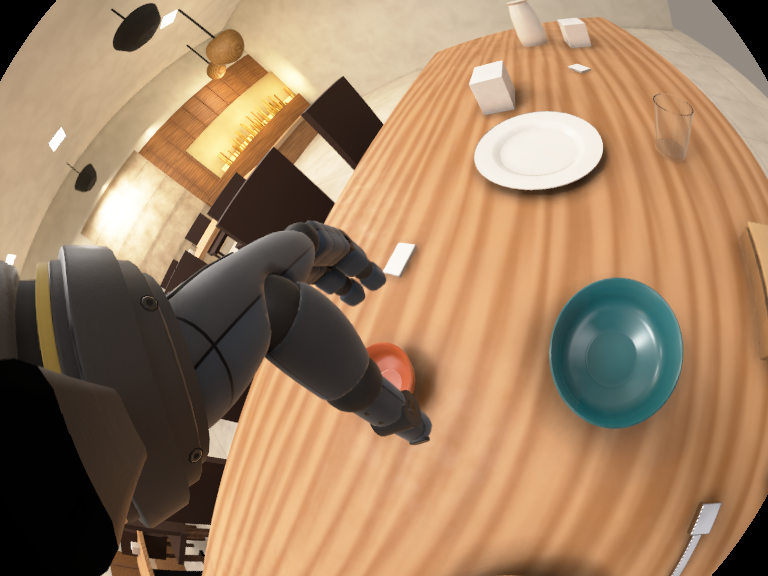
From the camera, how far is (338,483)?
0.296 meters

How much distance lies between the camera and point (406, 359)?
29.9cm

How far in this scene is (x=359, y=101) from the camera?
1284mm

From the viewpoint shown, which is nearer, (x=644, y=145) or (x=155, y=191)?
(x=644, y=145)

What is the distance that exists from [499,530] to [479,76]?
0.783 meters

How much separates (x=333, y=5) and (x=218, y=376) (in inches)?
216.44

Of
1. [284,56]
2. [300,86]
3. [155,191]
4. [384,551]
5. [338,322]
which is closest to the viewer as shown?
[338,322]

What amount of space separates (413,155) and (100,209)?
4973mm

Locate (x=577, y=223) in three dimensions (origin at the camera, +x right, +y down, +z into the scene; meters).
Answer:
(0.255, -0.085, 0.274)

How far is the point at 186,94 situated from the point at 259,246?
5968 mm

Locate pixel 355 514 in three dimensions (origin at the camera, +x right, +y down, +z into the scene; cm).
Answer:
(-3.8, 30.2, 25.8)

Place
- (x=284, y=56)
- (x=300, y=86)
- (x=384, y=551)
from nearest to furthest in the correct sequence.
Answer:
(x=384, y=551), (x=284, y=56), (x=300, y=86)

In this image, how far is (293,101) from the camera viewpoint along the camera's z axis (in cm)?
452.2

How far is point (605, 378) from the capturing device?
18.1 cm

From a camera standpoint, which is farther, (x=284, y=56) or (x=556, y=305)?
(x=284, y=56)

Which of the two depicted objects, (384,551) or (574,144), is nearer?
(384,551)

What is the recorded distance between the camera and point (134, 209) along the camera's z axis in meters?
2.772

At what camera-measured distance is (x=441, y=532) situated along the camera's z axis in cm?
19.6

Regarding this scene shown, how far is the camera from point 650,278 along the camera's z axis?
18.7 cm

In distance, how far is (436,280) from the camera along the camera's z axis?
0.371m

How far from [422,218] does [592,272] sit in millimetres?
294

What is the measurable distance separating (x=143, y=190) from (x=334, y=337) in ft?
16.756

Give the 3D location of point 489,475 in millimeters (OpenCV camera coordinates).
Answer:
(109, 194, 209)
